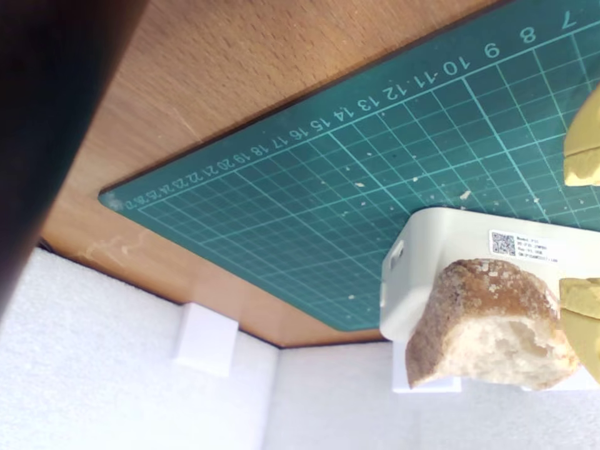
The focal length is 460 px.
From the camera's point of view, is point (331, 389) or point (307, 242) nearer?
point (307, 242)

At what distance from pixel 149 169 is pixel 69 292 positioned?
0.189 metres

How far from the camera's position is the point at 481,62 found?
0.185 meters

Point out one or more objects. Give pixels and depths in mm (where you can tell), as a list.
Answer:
- bread (489, 332)
- mat (301, 188): 280 mm

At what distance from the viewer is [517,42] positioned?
0.175 metres

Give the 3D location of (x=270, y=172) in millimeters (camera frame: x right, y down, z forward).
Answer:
(-17, -31, 270)

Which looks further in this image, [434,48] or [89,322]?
[89,322]

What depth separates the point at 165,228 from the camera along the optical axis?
0.350 m

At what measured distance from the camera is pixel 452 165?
241 mm

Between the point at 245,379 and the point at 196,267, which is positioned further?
the point at 245,379

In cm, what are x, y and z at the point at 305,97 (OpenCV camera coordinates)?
(0.3, -6.0, 21.7)

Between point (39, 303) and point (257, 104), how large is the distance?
0.284 m

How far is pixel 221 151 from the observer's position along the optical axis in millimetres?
260

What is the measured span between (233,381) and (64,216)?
27.2 cm

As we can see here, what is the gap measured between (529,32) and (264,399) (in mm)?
498

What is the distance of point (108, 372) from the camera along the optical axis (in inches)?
16.71

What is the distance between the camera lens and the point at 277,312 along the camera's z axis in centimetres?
48.8

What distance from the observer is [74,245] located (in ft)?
1.325
